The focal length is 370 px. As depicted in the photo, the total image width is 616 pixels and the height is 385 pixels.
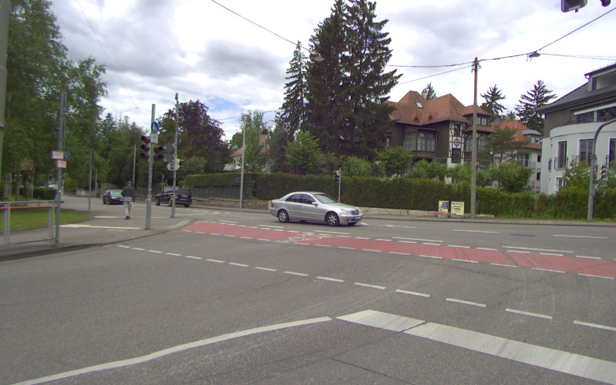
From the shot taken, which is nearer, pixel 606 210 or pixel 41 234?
pixel 41 234

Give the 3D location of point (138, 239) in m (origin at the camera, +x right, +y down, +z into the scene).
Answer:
(-4.80, 1.28, 10.46)

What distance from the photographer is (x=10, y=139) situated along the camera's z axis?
1653 centimetres

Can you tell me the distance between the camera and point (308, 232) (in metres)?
12.2

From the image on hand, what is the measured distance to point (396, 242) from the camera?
392 inches

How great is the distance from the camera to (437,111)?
175 feet

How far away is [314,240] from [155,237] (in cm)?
457

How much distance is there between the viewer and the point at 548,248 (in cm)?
927

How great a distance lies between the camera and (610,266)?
24.0 ft

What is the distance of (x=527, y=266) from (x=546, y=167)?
34.2 metres

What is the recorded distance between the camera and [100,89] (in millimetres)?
21633

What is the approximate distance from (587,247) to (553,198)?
16628 millimetres

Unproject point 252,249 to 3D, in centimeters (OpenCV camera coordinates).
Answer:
(-131, 128, 879)

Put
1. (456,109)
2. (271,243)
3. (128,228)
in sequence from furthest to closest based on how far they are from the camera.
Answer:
(456,109) → (128,228) → (271,243)

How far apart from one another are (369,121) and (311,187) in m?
16.1

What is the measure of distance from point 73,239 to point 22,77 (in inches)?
502

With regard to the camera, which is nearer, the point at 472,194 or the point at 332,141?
the point at 472,194

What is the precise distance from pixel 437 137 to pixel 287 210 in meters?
41.1

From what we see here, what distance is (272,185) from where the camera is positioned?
110 feet

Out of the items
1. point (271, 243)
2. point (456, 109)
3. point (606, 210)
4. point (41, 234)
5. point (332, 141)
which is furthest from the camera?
point (456, 109)

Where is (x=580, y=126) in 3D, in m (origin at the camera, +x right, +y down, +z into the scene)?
(22.95, -5.37, 31.73)

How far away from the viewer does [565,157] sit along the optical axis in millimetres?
32707

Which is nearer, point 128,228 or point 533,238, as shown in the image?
point 533,238
